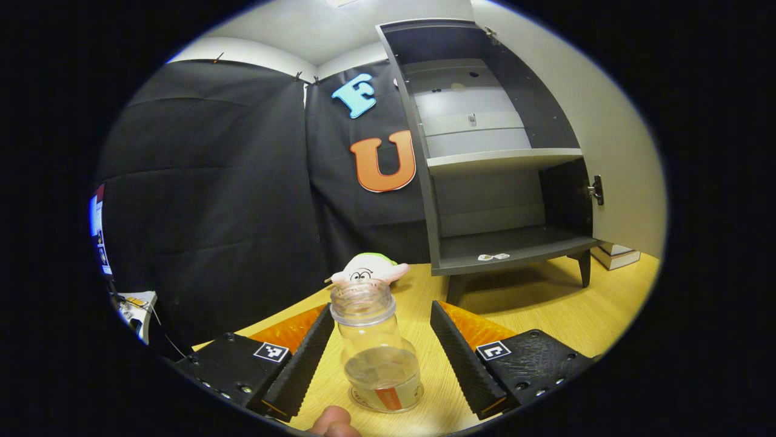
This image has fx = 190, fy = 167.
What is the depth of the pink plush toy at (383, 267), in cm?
53.3
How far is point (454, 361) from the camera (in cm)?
7.8
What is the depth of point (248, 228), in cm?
62.1
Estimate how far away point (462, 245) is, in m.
0.41
